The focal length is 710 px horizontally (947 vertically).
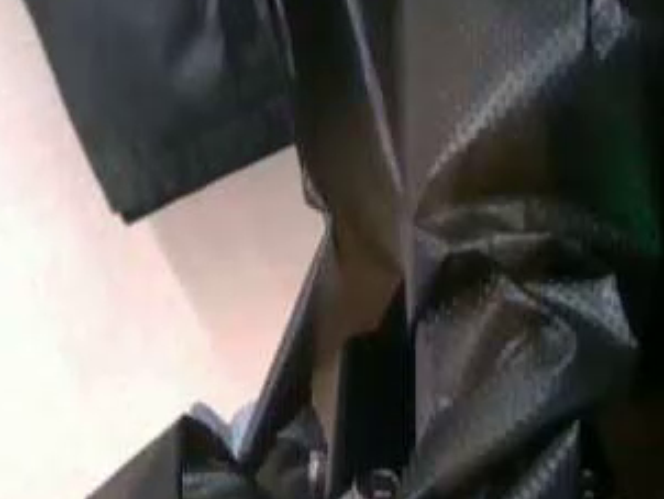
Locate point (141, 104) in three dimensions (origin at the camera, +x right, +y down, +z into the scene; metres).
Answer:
(-0.069, -0.039, 0.269)

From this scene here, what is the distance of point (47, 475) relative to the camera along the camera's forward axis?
1.161 feet

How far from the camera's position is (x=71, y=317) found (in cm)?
33.6

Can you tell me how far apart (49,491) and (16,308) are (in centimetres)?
7.4

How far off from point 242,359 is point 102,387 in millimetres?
67

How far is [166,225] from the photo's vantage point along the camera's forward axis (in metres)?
0.336

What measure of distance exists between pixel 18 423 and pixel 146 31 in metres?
0.169

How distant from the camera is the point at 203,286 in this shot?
0.343 metres

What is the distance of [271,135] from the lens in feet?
0.854

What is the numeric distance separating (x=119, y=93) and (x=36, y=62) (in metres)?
0.059

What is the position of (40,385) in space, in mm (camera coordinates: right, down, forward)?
(-137, 49, 342)

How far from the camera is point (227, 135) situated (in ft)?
0.864

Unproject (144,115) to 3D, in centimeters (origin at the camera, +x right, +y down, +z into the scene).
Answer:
(-6.9, -3.6, 27.1)

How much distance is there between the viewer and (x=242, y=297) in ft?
1.142

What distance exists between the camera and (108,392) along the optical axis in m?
0.348

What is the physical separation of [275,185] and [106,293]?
87mm

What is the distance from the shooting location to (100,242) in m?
0.330
